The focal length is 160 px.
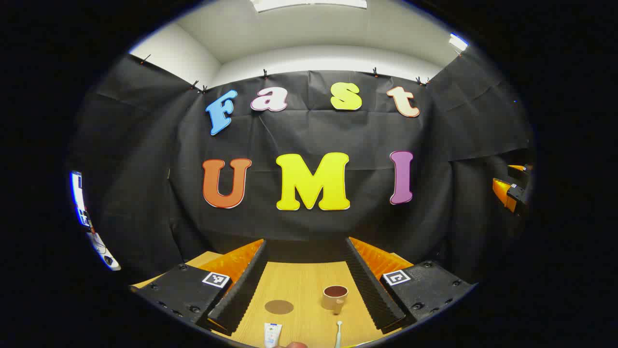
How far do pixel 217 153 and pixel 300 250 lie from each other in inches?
29.00

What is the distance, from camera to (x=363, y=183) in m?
0.704

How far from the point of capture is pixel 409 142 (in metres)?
0.705

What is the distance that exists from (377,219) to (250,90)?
3.653 ft

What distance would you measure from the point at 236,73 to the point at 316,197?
149.8cm

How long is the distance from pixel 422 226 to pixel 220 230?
1105mm

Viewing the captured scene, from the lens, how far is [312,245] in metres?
0.681

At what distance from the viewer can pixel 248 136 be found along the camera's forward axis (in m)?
0.764

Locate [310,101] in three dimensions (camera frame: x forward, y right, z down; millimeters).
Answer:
(755, 13, -453)

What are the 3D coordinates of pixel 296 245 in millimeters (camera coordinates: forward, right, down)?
(684, -55, 391)

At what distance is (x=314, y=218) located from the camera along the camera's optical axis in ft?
2.270

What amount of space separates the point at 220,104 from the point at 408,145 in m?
1.157

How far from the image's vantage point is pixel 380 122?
732 mm

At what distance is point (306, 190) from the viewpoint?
710 millimetres

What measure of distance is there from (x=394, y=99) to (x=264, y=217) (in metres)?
1.053

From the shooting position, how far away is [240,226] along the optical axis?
70.7 centimetres

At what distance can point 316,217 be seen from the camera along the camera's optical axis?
69.2 cm

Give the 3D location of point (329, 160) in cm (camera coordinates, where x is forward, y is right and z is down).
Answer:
(72.1, 10.2, -7.8)
